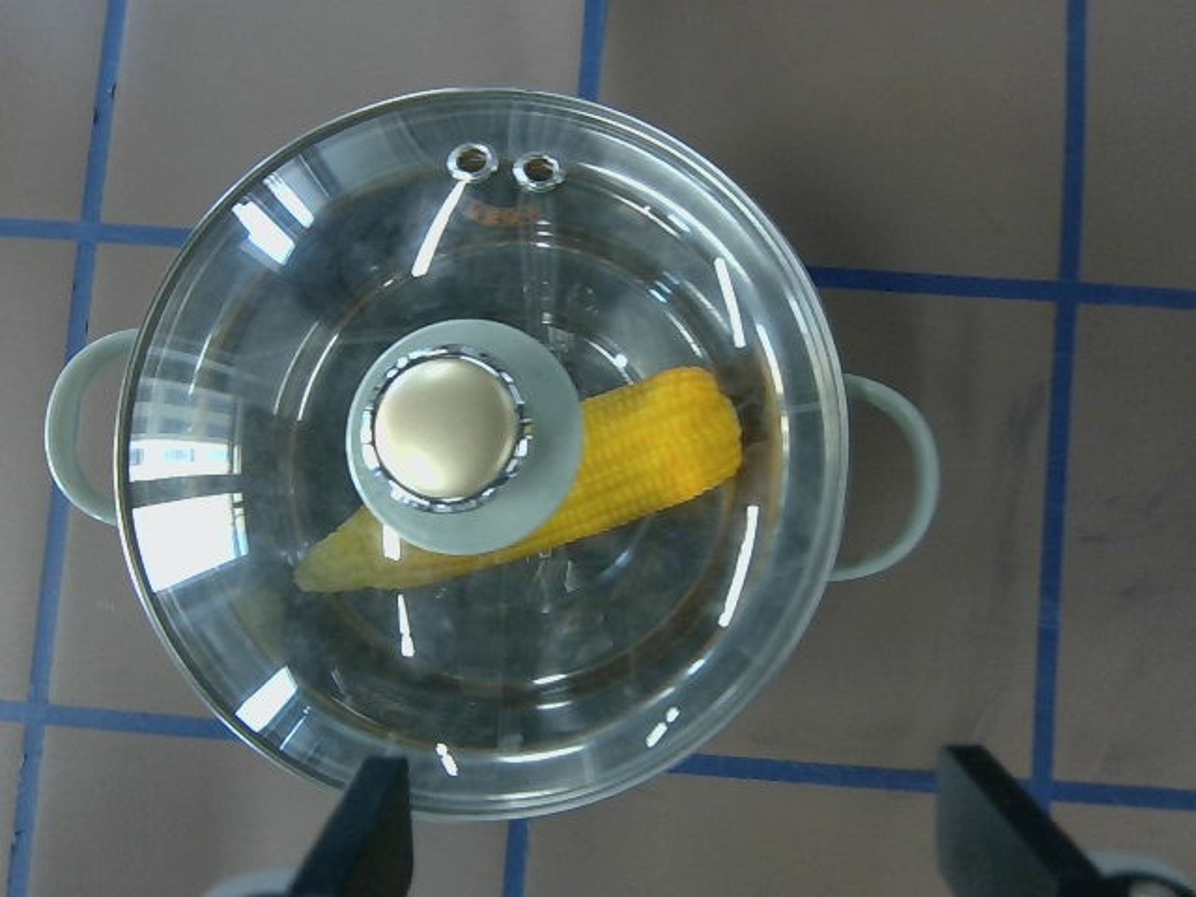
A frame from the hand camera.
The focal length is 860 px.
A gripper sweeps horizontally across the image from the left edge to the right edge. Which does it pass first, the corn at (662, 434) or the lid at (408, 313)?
The lid.
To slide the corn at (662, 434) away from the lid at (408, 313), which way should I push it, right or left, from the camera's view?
Right.
